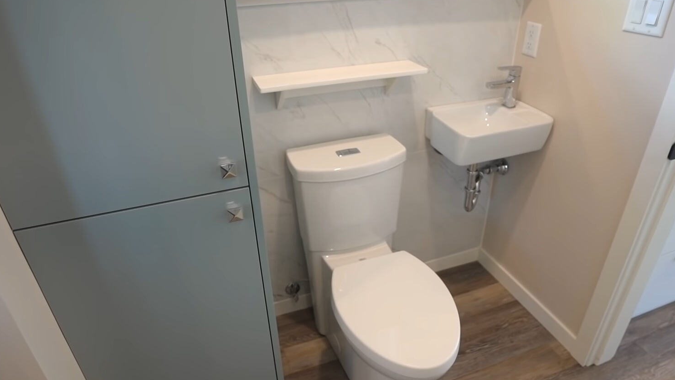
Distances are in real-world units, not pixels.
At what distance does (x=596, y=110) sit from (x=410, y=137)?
2.02 feet

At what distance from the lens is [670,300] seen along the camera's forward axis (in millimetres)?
1750

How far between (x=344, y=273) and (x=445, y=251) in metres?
0.82

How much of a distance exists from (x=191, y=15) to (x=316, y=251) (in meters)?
0.93

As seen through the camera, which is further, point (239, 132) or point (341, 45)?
point (341, 45)

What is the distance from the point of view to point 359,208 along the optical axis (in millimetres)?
1392

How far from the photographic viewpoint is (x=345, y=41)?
1.35 meters

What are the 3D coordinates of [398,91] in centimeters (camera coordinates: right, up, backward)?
(22, 36, -151)

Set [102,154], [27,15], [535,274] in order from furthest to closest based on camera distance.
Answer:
[535,274] > [102,154] > [27,15]

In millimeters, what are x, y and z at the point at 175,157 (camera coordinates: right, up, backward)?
(-318, 64, -825)

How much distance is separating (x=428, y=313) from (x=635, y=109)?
2.75 ft

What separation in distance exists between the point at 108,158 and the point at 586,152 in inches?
55.0

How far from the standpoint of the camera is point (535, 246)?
1720 mm

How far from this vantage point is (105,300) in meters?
0.91

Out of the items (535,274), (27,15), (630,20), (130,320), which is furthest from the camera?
(535,274)

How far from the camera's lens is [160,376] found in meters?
1.07

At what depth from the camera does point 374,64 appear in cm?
141

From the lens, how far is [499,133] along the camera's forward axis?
1420 mm

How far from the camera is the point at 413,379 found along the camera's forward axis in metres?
1.08

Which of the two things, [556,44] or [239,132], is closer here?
[239,132]

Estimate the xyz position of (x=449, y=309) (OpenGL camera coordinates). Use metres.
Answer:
(0.32, -0.34, -1.22)

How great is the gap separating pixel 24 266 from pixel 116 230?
0.57 ft

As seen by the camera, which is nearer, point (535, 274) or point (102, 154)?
point (102, 154)
